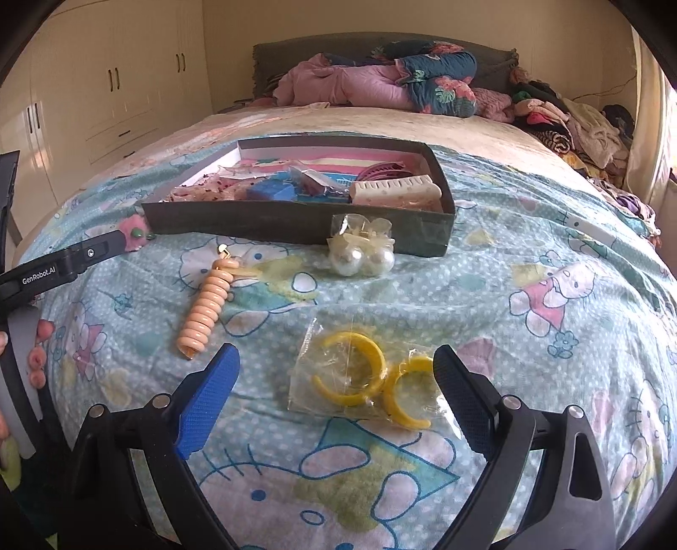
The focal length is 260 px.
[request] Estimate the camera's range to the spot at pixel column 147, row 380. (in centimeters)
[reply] I'd say 11.7 cm.
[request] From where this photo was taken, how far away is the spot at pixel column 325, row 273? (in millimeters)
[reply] Somewhere near 175 mm.
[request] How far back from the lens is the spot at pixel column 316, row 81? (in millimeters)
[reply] 1093 mm, roughly.
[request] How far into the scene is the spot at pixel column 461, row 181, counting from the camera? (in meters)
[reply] The depth is 0.307 m.
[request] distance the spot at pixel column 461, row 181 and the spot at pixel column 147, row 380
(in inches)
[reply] 15.5 in
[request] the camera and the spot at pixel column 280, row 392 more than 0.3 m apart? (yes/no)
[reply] No.
